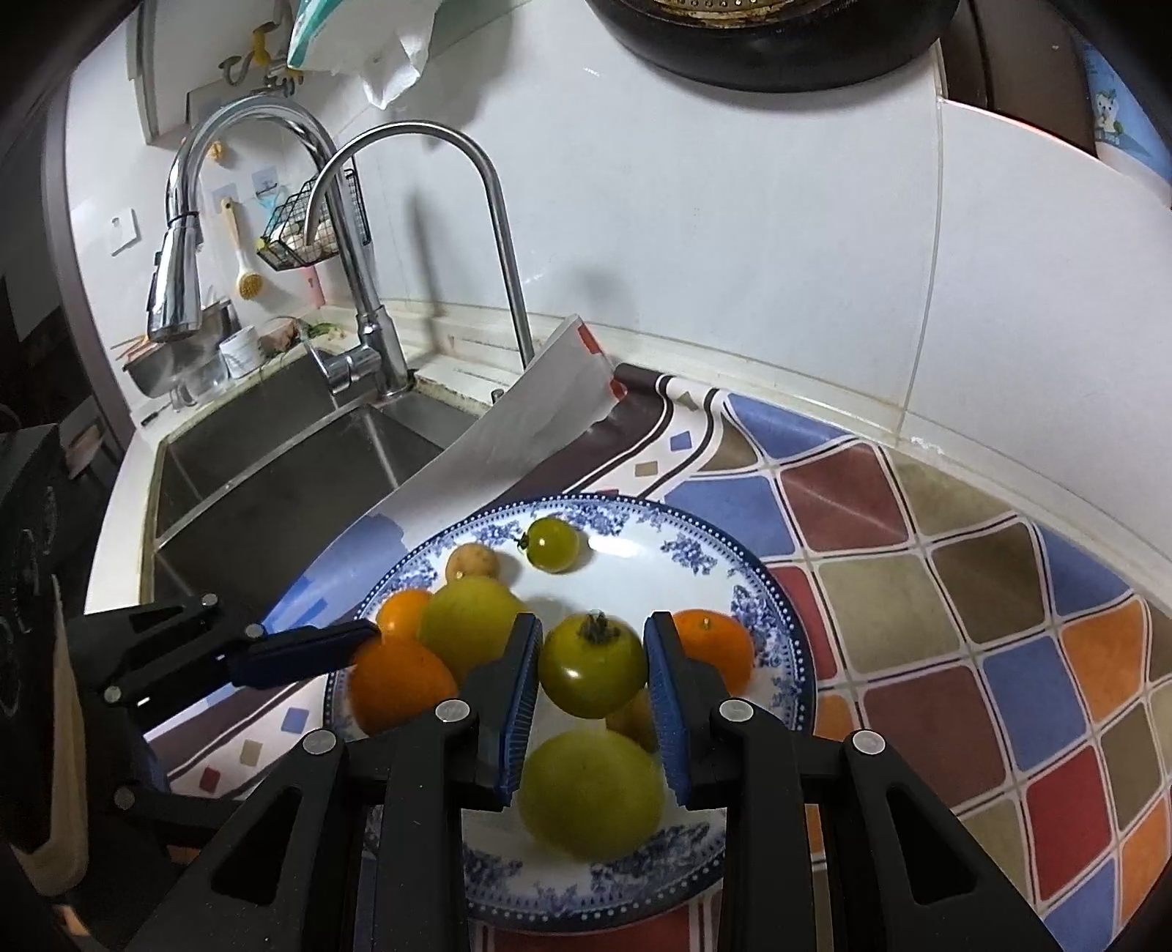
Query: If motion from the small tan fruit located at column 473, row 563's position to the orange located at column 715, row 649's position continued one more equal step, would it end up to the right or left of the orange located at column 715, row 649?
Result: Right.
Query: If the gripper ignored the item closer to the image's bottom edge, which of the larger yellow-green fruit located at column 590, row 795 or the small green tomato located at column 554, row 543 would it pick?
Result: The small green tomato.
Query: With only the camera's flash lighting them and equally reflective surfaces, which should I tell someone will look brighter, the small green tomato located at column 554, row 543 or the larger yellow-green fruit located at column 590, row 795?
Result: The larger yellow-green fruit.
Query: Were the two exactly the same model, which would appear bigger in this gripper's view, the small green tomato located at column 554, row 543 or the larger yellow-green fruit located at column 590, row 795?
Result: The larger yellow-green fruit.
